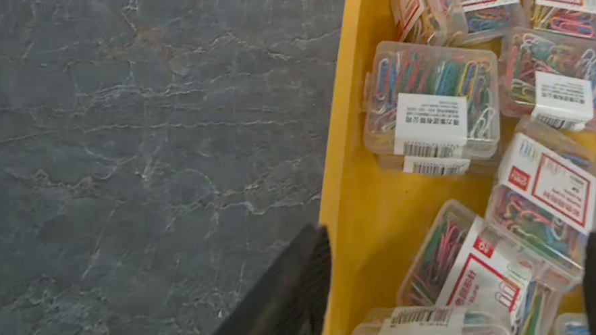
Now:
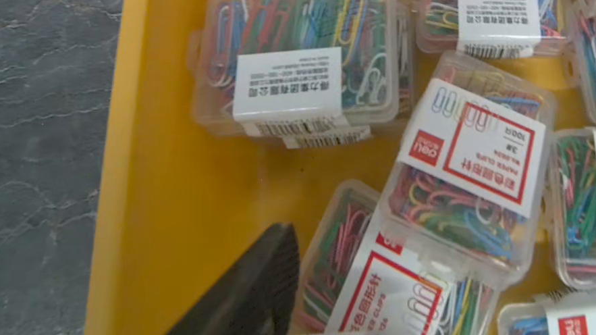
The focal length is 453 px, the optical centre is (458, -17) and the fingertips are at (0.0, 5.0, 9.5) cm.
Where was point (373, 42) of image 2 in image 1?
[480, 100]
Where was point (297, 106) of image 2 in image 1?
[437, 133]
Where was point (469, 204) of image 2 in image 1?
[547, 224]
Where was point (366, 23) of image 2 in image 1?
[477, 85]
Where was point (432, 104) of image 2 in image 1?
[520, 150]
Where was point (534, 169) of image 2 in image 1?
[591, 206]
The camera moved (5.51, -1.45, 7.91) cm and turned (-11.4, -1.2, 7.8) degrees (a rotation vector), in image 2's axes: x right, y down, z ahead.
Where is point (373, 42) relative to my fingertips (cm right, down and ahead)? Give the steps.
In image 1: (480, 100)
Lens distortion: small
Corrected for the turn = (480, 100) rotated by (11.4, 1.2, -7.8) degrees = (498, 3)
Disparity in x = 498 - 373 = 125 px
Pixels from centre = 498 - 458 = 40 px
Depth = (focal length * move right - pixels from centre * move ahead) / disparity = (453 * 5.51 - 40 * 7.91) / 125 = (2496.03 - 316.4) / 125 = 2179.63 / 125 = 17.4 cm
Right of the camera ~ -3.3 cm
Down from the camera ~ 2.1 cm
From the fingertips = (right, down, depth) - fingertips = (-3.3, 2.1, 17.4) - (0.0, 5.0, 9.5) = (-3.3, -2.9, 7.9) cm
Between the fingers? no
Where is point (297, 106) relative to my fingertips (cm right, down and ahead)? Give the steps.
In image 1: (437, 133)
Lens distortion: small
Corrected for the turn = (437, 133) rotated by (11.4, 1.2, -7.8) degrees = (461, 39)
Disparity in x = 461 - 297 = 164 px
Pixels from centre = 461 - 458 = 3 px
Depth = (focal length * move right - pixels from centre * move ahead) / disparity = (453 * 5.51 - 3 * 7.91) / 164 = (2496.03 - 23.73) / 164 = 2472.3 / 164 = 15.1 cm
Right of the camera ~ -5.4 cm
Down from the camera ~ 3.8 cm
From the fingertips = (right, down, depth) - fingertips = (-5.4, 3.8, 15.1) - (0.0, 5.0, 9.5) = (-5.4, -1.2, 5.6) cm
Between the fingers? no
